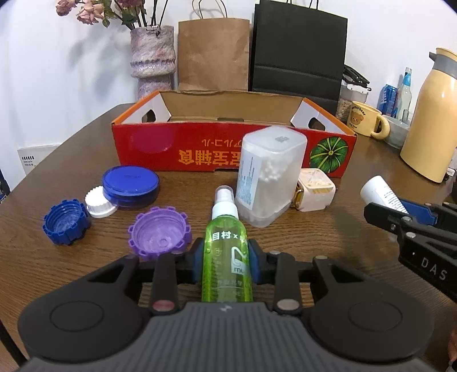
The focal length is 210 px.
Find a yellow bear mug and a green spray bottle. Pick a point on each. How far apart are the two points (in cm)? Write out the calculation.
Yellow bear mug: at (364, 119), depth ~ 46.4 cm
Green spray bottle: at (226, 278), depth ~ 11.4 cm
Difference in the image plane ~ 44.1 cm
Depth difference = 46.4 - 11.4 = 35.0 cm
Distance = sqrt(difference in the image plane**2 + depth difference**2) = sqrt(44.1**2 + 35.0**2) = 56.3 cm
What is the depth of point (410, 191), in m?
0.276
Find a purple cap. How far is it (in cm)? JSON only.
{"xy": [162, 230], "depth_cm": 17.3}
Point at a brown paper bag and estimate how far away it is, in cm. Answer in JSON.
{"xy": [213, 47], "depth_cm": 48.9}
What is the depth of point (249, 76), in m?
0.534
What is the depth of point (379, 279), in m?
0.150
